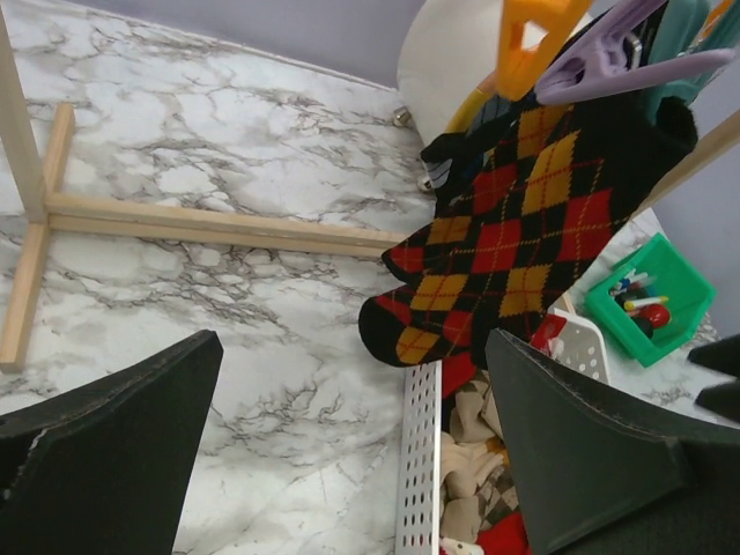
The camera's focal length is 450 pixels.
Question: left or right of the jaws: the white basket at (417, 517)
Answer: right

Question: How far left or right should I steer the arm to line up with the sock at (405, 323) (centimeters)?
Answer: 3.3 to the right

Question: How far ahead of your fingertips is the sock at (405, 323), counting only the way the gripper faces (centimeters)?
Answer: 13.9

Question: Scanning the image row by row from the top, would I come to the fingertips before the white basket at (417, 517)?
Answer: yes

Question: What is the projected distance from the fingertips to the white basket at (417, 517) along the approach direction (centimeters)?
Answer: 0.6

